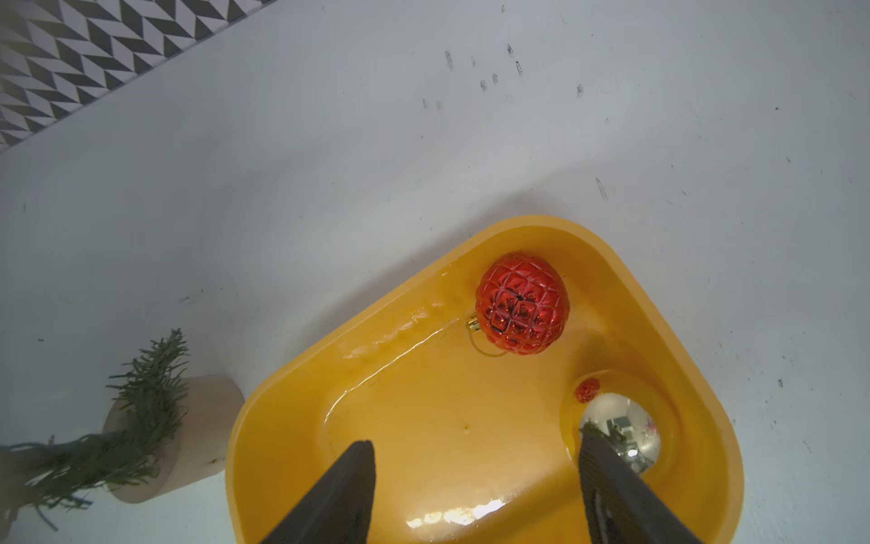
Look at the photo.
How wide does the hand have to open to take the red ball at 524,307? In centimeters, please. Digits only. 5.2
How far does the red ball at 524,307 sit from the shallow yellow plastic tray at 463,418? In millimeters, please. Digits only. 89
